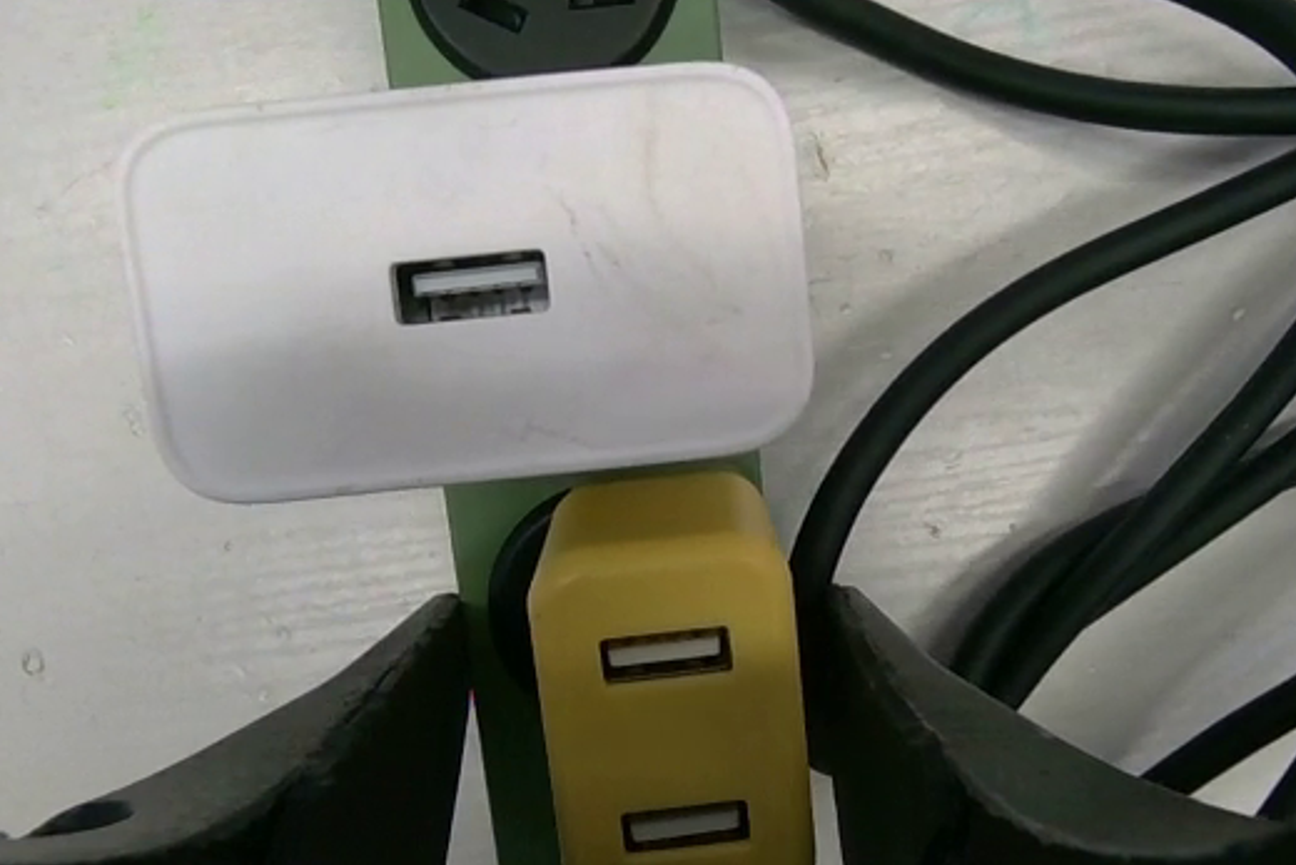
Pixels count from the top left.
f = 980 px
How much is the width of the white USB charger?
3.9 centimeters.

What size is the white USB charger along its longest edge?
6.6 centimeters.

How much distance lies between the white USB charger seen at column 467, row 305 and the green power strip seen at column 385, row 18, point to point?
5.5 centimeters.

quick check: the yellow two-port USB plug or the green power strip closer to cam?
The yellow two-port USB plug.

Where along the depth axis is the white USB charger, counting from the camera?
9.8 centimeters.

